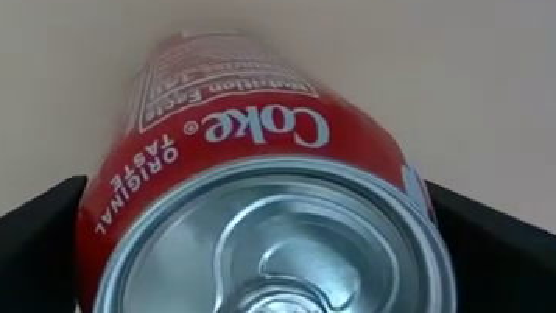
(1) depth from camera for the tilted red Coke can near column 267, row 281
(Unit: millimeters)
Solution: Roughly 77mm.
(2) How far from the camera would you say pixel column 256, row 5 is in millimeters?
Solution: Estimated at 175mm.
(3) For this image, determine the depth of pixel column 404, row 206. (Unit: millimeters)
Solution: Pixel column 404, row 206 sits about 77mm away.
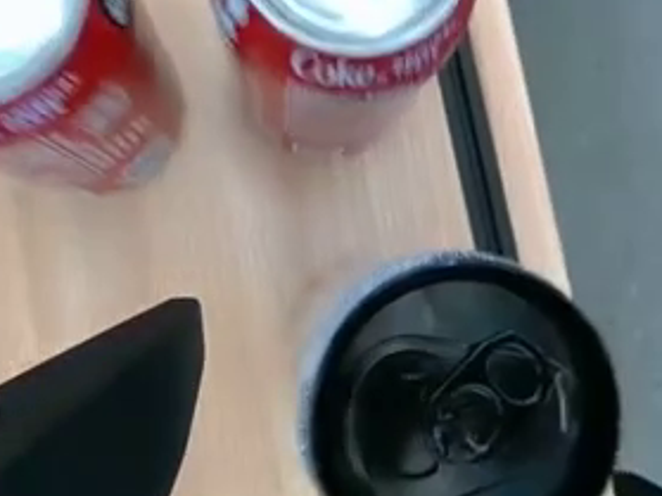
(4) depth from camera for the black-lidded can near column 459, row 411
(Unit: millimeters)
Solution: Roughly 121mm.
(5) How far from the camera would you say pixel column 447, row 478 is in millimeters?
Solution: Estimated at 123mm.
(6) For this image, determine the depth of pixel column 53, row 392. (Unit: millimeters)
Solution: Pixel column 53, row 392 sits about 78mm away.
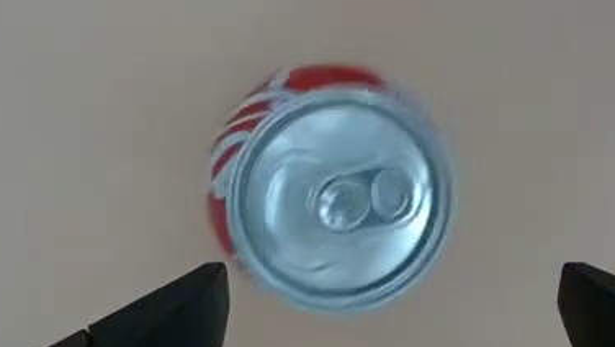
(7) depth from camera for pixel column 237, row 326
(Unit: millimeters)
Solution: Roughly 242mm.
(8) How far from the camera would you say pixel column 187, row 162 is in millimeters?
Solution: Estimated at 230mm.
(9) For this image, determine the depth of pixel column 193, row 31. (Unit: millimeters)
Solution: Pixel column 193, row 31 sits about 225mm away.
